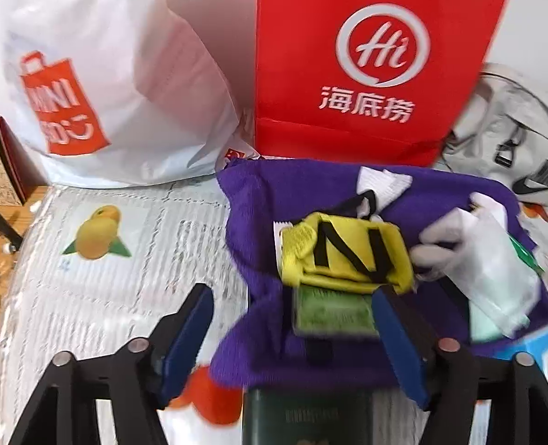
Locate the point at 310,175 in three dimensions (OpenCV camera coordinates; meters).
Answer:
(0.036, -0.047, 0.275)

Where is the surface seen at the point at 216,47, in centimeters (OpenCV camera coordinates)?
(-7.6, -22.0, 30.5)

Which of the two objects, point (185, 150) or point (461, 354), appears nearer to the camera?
point (461, 354)

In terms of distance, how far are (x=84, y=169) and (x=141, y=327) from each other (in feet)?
0.538

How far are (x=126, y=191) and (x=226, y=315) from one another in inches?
6.99

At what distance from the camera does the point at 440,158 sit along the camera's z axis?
35.7 cm

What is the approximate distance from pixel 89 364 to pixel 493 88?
41.0cm

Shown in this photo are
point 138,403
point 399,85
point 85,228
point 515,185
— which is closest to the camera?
point 138,403

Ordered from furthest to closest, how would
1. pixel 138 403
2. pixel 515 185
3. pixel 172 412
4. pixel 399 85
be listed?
pixel 515 185 → pixel 399 85 → pixel 172 412 → pixel 138 403

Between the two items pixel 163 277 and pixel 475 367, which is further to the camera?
pixel 163 277

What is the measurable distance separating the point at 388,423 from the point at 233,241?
0.201 metres

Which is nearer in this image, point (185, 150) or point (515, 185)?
point (185, 150)

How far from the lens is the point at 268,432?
12.7cm

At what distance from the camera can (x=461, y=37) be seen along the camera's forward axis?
175mm

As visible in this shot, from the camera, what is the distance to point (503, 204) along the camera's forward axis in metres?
0.276

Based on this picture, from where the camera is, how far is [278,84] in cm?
25.0

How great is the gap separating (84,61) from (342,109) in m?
0.235

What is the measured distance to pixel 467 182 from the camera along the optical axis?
0.289 meters

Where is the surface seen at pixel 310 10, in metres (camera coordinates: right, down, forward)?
(0.027, -0.173, 0.183)

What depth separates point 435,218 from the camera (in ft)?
0.947

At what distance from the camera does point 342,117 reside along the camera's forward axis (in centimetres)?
27.1

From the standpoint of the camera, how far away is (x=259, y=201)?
0.253 m

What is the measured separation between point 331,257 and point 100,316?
0.207 m
